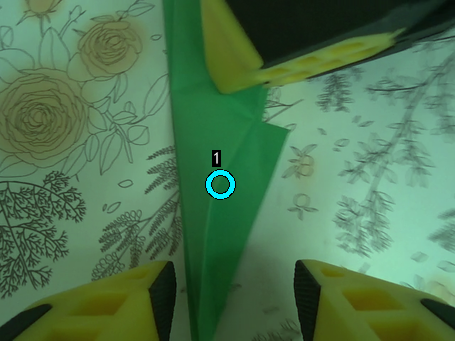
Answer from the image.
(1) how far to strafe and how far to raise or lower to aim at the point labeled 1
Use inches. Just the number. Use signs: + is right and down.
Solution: (-0.2, -0.7)
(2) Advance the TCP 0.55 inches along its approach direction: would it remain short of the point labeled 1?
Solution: Yes.
